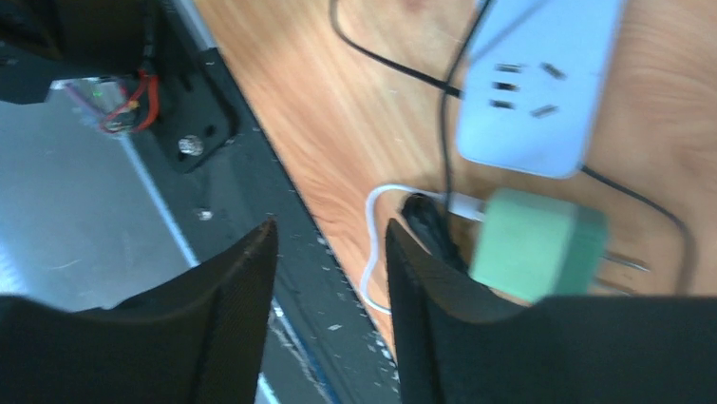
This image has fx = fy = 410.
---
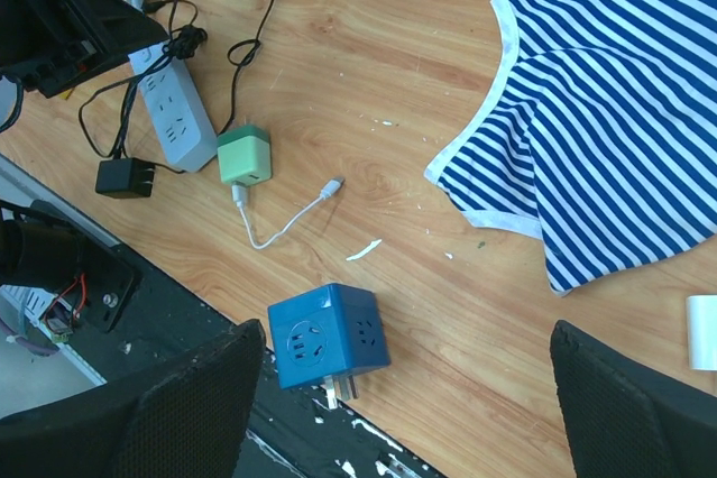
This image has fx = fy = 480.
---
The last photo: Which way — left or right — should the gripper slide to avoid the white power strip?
right
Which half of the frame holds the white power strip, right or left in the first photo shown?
right
